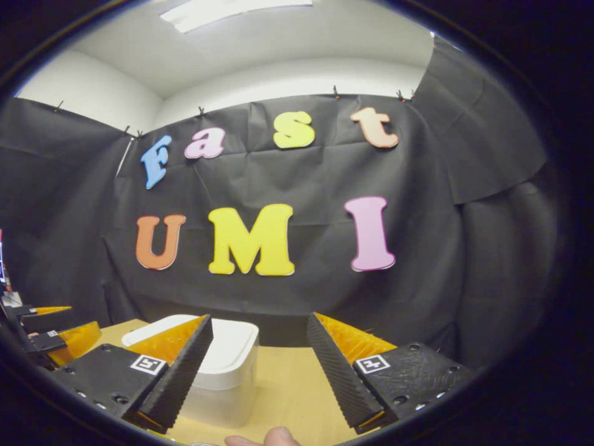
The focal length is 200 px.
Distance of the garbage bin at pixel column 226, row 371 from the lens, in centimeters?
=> 17.7
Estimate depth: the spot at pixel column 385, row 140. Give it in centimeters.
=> 73.5
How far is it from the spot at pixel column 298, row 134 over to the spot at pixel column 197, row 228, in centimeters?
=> 67.3
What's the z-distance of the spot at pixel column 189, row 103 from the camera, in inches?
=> 53.4
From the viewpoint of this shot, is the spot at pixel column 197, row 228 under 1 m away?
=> Yes
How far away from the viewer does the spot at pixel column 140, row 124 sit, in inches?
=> 47.4
